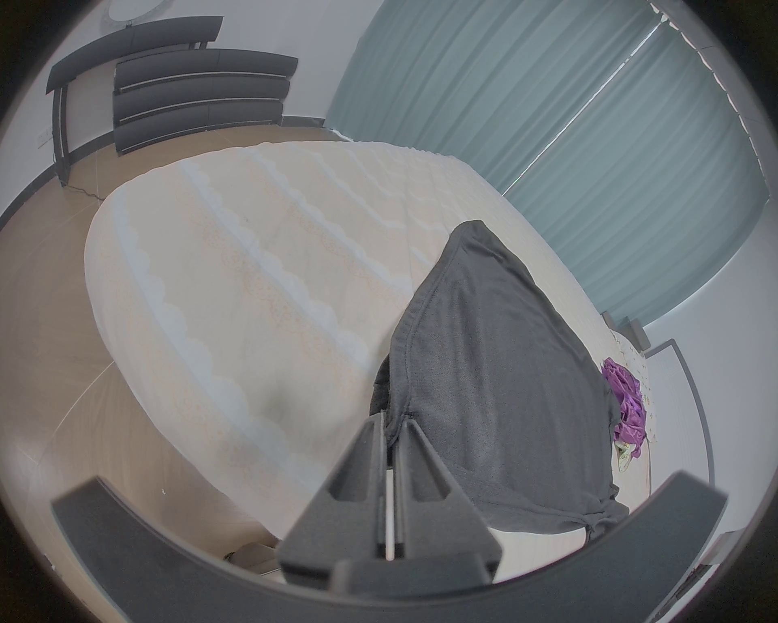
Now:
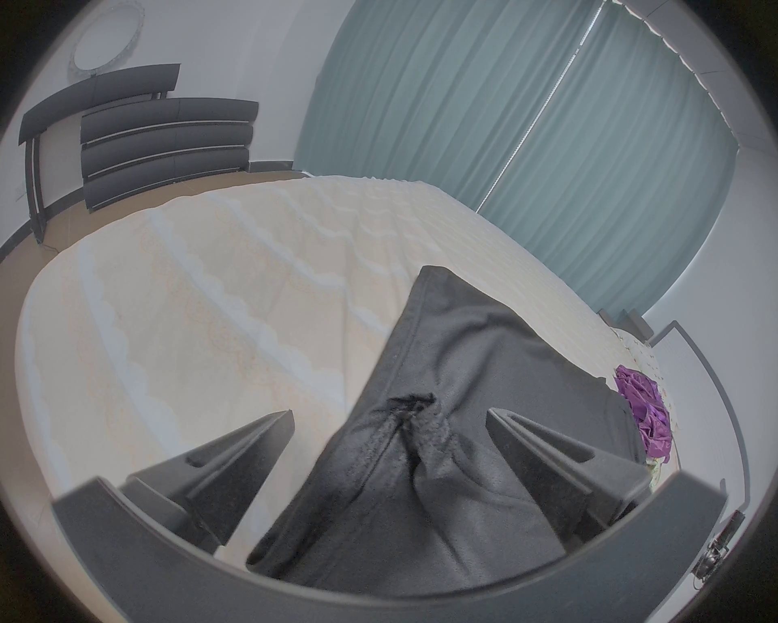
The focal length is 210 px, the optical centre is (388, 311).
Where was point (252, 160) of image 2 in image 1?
[285, 114]
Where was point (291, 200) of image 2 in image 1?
[356, 161]
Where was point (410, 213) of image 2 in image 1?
[444, 186]
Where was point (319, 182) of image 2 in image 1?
[373, 148]
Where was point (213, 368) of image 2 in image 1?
[328, 262]
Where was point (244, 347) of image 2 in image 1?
[346, 254]
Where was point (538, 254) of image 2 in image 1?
[553, 246]
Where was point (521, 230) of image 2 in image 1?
[541, 220]
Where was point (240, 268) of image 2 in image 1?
[333, 205]
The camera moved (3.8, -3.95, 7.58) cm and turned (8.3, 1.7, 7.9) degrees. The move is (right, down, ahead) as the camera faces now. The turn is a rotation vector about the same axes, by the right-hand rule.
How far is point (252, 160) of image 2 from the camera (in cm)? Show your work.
Same point in image 1: (285, 114)
Lens distortion: too large to triangulate
Estimated depth ≈ 123.9 cm
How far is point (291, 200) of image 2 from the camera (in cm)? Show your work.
Same point in image 1: (356, 161)
Lens distortion: too large to triangulate
Estimated depth ≈ 24.2 cm
